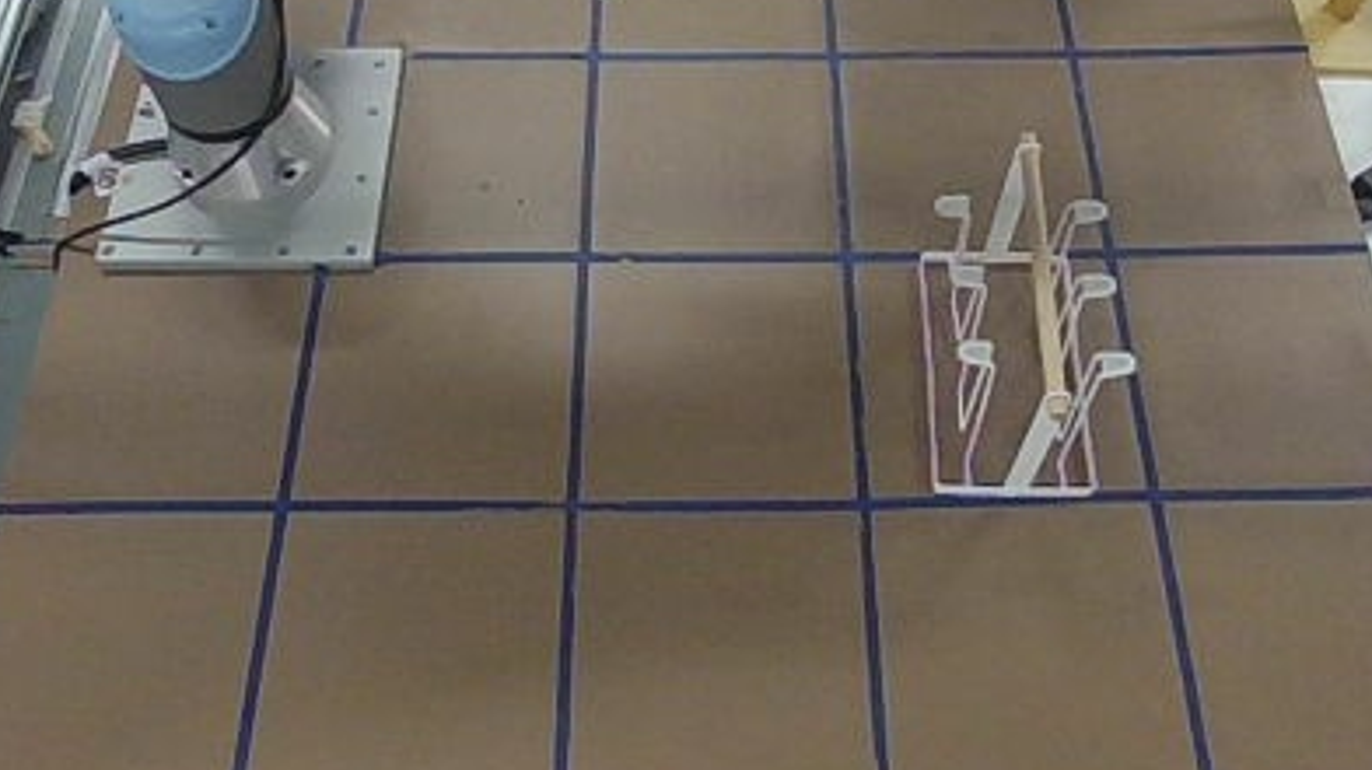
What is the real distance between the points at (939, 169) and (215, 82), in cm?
64.8
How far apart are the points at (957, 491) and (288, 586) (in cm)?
54.5
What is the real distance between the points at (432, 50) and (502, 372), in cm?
37.8
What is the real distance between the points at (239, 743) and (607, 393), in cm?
39.4
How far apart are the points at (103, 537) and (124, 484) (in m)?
0.045
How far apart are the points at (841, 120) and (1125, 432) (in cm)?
40.2
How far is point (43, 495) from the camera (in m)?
1.067
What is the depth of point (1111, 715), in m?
0.976
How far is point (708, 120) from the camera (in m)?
1.257
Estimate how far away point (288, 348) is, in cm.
113.5
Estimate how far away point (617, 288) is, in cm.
116.4
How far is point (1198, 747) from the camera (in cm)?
96.2
